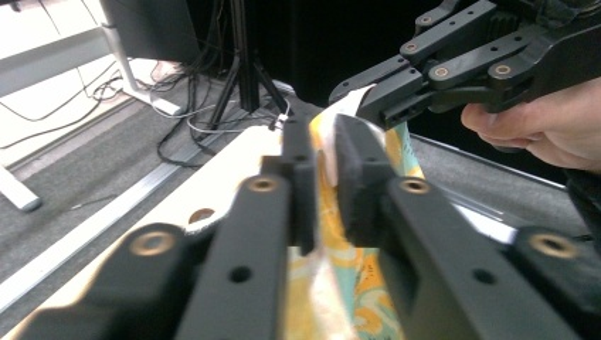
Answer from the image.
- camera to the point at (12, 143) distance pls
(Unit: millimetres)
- approx. 1441 mm
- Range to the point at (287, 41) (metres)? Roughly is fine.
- approx. 1.53 m
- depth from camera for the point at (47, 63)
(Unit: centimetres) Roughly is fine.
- approx. 140 cm
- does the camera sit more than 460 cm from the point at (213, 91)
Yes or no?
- no
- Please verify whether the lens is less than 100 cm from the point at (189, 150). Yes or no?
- no
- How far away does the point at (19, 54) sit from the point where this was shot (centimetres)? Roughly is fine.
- approx. 130 cm
